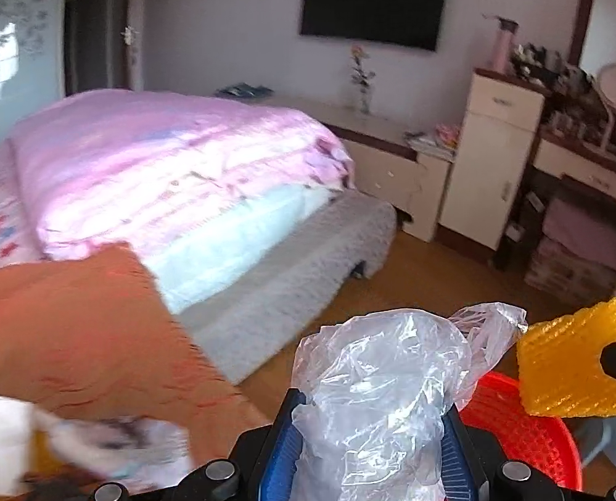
the plastic bag at pixel <375, 446> depth value: 93mm
farther of the spot at <286, 476> and the spot at <513, 414>: The spot at <513, 414>
depth order the spot at <134, 437> vs the spot at <483, 177> - farther: The spot at <483, 177>
real distance the spot at <513, 414> to the spot at <286, 476>: 329mm
